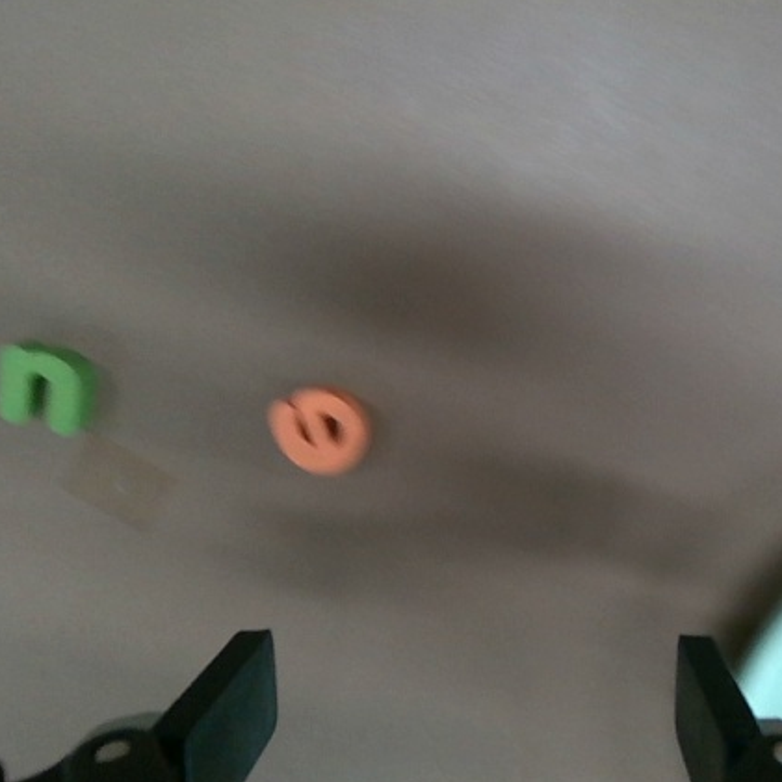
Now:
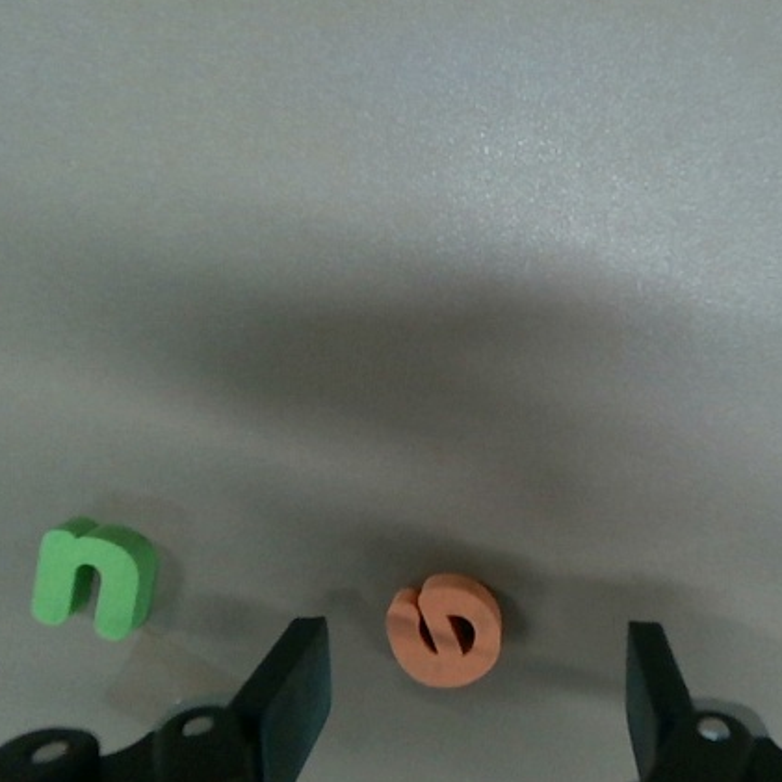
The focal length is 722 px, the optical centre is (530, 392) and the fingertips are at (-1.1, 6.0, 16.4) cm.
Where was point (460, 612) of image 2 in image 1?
[330, 413]
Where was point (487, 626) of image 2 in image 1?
[351, 425]
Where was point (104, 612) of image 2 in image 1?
[56, 414]
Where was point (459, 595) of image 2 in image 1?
[331, 400]
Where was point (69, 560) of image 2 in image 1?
[24, 369]
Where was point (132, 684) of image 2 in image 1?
[82, 473]
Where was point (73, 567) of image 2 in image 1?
[28, 376]
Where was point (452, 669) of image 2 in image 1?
[320, 456]
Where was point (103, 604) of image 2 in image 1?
[54, 408]
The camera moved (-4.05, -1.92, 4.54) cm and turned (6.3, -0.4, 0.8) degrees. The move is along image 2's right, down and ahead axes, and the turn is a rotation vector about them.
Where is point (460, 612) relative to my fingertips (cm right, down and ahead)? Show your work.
Match in image 1: (330, 413)
Lens distortion: small
Corrected for the turn = (330, 413) rotated by (-6.3, 0.4, -0.8) degrees = (334, 496)
Disparity in x = 334 - 460 = -126 px
Pixels from centre = 334 - 530 = -196 px
Depth = (focal length * move right - pixels from centre * move ahead) / disparity = (722 * (-4.05) - (-196) * 4.54) / (-126) = (-2924.1 - (-889.84)) / (-126) = -2034.26 / (-126) = 16.1 cm
Right of the camera = (x - centre x) * depth / focal length = (460 - 530) * 16.1 / 722 = -1.6 cm
Down from the camera = (y - centre y) * depth / focal length = (612 - 392) * 16.1 / 722 = 4.9 cm
Offset = (right, down, depth) - fingertips = (-1.6, 4.9, 16.1) - (-1.1, 6.0, 16.4) = (-0.5, -1.1, -0.3) cm
Between the fingers? maybe
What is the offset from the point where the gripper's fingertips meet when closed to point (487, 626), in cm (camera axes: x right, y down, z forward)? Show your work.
Match in image 1: (351, 425)
Lens distortion: small
Corrected for the turn = (351, 425) rotated by (-6.3, 0.4, -0.8) degrees = (355, 508)
Disparity in x = 355 - 487 = -132 px
Pixels from centre = 355 - 530 = -175 px
Depth = (focal length * move right - pixels from centre * move ahead) / disparity = (722 * (-4.05) - (-175) * 4.54) / (-132) = (-2924.1 - (-794.5)) / (-132) = -2129.6 / (-132) = 16.1 cm
Right of the camera = (x - centre x) * depth / focal length = (487 - 530) * 16.1 / 722 = -1.0 cm
Down from the camera = (y - centre y) * depth / focal length = (626 - 392) * 16.1 / 722 = 5.2 cm
Offset = (right, down, depth) - fingertips = (-1.0, 5.2, 16.1) - (-1.1, 6.0, 16.4) = (0.1, -0.8, -0.3) cm
Between the fingers? yes
